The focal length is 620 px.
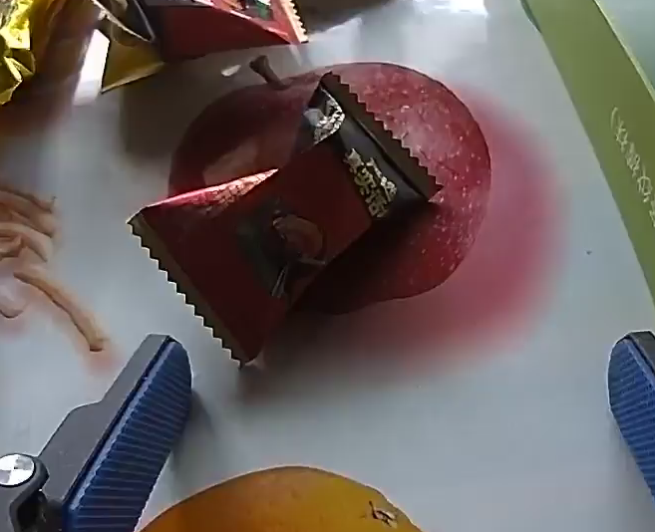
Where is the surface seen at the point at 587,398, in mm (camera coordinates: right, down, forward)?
(52, 28, 115)

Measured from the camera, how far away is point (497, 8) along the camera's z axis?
18.4cm

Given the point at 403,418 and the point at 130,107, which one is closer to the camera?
the point at 403,418

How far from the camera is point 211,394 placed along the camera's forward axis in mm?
125

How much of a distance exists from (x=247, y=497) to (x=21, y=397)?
5.8 cm

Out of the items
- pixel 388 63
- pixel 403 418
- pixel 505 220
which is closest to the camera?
pixel 403 418

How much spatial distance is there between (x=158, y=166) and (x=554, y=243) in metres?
0.104

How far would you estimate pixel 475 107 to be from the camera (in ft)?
0.526

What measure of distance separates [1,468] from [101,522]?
0.65 inches

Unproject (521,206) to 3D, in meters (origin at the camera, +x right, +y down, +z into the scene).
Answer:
(0.047, -0.014, 0.142)

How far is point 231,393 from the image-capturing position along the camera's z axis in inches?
4.90

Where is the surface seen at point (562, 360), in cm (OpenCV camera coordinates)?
(4.8, 2.1, 12.0)

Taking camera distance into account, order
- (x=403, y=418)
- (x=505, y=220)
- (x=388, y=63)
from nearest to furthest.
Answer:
(x=403, y=418) < (x=505, y=220) < (x=388, y=63)

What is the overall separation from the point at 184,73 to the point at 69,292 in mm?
79

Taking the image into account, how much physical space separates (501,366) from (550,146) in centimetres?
6.3

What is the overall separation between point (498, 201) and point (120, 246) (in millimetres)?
94

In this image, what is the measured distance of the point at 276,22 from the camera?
0.543 ft

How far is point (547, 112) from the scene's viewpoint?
15.7cm

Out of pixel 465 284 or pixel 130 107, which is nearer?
pixel 465 284

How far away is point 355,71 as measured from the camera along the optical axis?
0.566 ft

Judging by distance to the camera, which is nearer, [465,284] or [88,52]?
[465,284]

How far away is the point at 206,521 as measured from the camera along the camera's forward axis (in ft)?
0.362

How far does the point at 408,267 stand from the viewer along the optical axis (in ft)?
0.446
